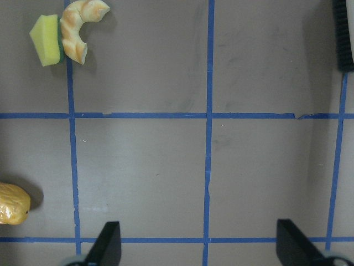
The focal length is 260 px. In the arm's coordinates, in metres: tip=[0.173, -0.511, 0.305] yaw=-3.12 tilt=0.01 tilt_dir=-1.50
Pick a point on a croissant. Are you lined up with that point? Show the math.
Croissant: at (80, 25)
Going straight down, the gripper lands at: (185, 150)
Gap right in the picture ≈ -0.168 m
Gap up in the picture ≈ 0.214 m
Picture right, in the arm's axes = (cos(yaw), sin(yaw)) = (cos(-3.12), sin(-3.12)) = (-1.000, -0.022)
Picture up, in the arm's axes = (-sin(yaw), cos(yaw)) = (0.022, -1.000)
Move = gap right * picture right + gap up * picture up = -0.168 * (-1.000, -0.022) + 0.214 * (0.022, -1.000) = (0.173, -0.210) m
New position = tip + move = (0.173, -0.511) + (0.173, -0.210) = (0.346, -0.721) m
Distance to move = sqrt(0.173^2 + (-0.210)^2) = 0.272 m
Lined up (within 0.02 m)? 0.272 >= 0.02, so no
